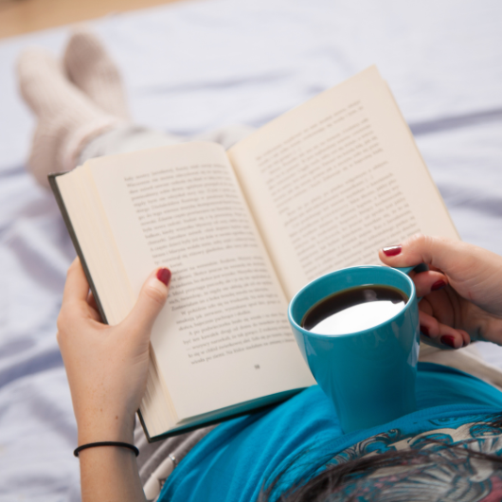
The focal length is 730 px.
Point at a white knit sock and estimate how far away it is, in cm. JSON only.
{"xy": [57, 115], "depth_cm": 93.6}
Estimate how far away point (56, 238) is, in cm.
88.6
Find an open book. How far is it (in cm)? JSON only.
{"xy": [246, 241], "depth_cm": 59.2}
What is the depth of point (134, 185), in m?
0.56
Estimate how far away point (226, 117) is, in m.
1.05
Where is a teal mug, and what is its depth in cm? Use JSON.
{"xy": [366, 352], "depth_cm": 45.2}
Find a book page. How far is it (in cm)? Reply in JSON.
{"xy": [207, 277], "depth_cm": 56.0}
